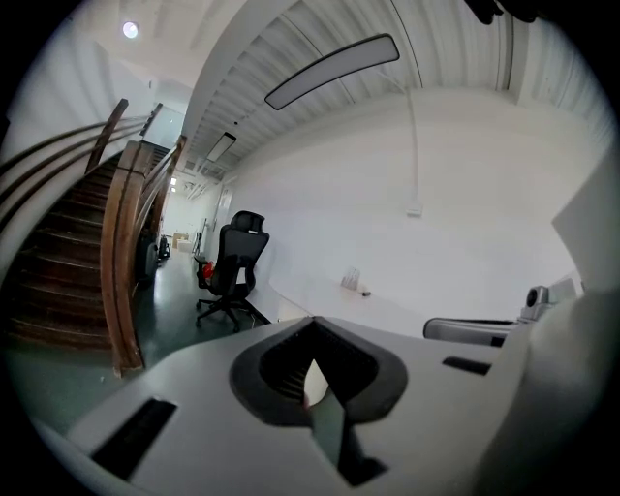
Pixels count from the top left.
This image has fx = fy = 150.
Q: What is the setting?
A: It's an indoor, office-like space with white walls and a staircase on the left.
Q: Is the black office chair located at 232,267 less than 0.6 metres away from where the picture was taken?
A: No.
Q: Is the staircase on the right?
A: No, it's on the left.
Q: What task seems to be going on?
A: No clear task; nothing is being handled.
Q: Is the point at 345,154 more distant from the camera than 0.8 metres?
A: Yes.
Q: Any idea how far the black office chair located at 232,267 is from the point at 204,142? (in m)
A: 3.02 metres.
